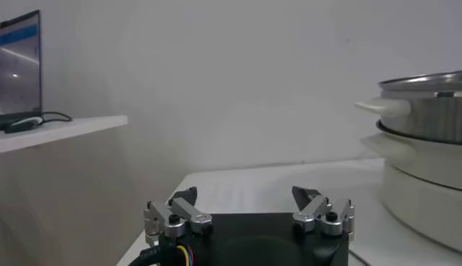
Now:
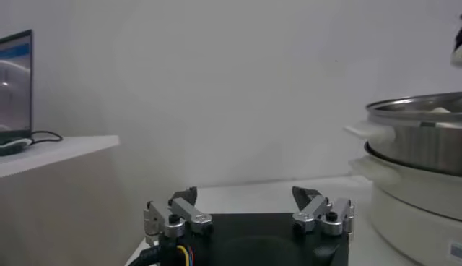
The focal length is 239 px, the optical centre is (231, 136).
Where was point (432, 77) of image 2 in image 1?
[448, 56]
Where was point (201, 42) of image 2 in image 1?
[208, 23]
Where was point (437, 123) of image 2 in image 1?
[455, 93]
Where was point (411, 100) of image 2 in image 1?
[427, 78]
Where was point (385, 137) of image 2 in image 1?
[400, 111]
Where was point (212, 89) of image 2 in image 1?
[220, 71]
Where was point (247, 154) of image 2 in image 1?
[254, 137]
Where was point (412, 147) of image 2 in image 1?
[428, 119]
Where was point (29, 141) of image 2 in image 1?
[40, 119]
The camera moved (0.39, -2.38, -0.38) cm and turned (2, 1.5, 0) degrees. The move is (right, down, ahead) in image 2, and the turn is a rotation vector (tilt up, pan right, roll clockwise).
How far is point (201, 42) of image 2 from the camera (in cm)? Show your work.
In image 1: (208, 23)
Lens distortion: small
Without the rotation = (208, 23) rotated by (-2, -1.5, 0) degrees = (202, 33)
Shift in y = 33 - 42 = -9 px, too small to triangulate
Depth by eye ~ 64.7 cm
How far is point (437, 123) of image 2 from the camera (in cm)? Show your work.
In image 1: (455, 93)
Lens distortion: small
Without the rotation = (455, 93) rotated by (-2, -1.5, 0) degrees = (442, 102)
Shift in y = 102 - 123 = -21 px
Pixels from centre = 102 - 136 = -34 px
Depth = (focal length * move down - pixels from centre * move ahead) / shift = (239 * (-2.38) - (-34) * (-0.38)) / (-21) = (-568.82 - 12.92) / (-21) = -581.74 / (-21) = 27.7 cm
